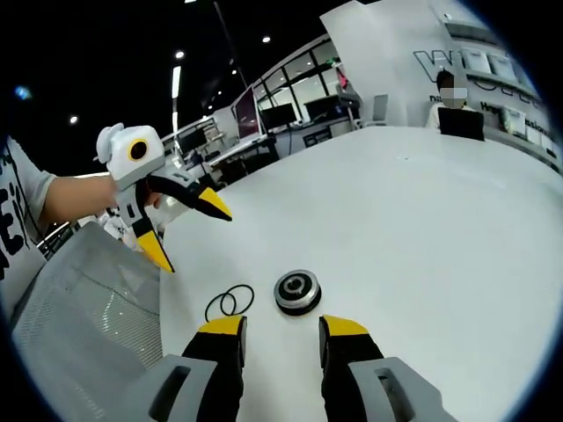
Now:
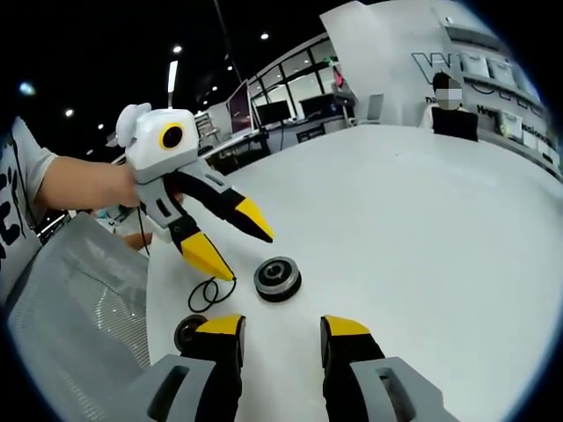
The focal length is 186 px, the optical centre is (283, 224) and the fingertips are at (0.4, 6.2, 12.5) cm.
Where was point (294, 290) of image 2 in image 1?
[314, 304]
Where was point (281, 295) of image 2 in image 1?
[301, 309]
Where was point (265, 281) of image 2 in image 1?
[285, 296]
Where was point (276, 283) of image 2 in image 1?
[297, 298]
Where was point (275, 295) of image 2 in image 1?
[296, 309]
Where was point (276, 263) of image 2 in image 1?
[296, 276]
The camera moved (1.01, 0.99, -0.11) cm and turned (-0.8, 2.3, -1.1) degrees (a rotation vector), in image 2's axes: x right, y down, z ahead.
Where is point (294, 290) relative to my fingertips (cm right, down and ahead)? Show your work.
Same point in image 1: (314, 304)
Lens distortion: too large to triangulate
Estimated depth ≈ 15.4 cm
Right of the camera ≈ 0.9 cm
Down from the camera ≈ 5.8 cm
Offset = (right, down, depth) - fingertips = (0.9, 5.8, 15.4) - (0.4, 6.2, 12.5) = (0.5, -0.4, 2.9) cm
Is that point where the fingertips would close? no
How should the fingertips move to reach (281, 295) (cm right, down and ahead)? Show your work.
Same point in image 1: (301, 309)
Lens distortion: too large to triangulate
Estimated depth ≈ 15.0 cm
Right of the camera ≈ -0.2 cm
Down from the camera ≈ 6.1 cm
Offset = (right, down, depth) - fingertips = (-0.2, 6.1, 15.0) - (0.4, 6.2, 12.5) = (-0.6, -0.1, 2.5) cm
Is that point where the fingertips would close? no
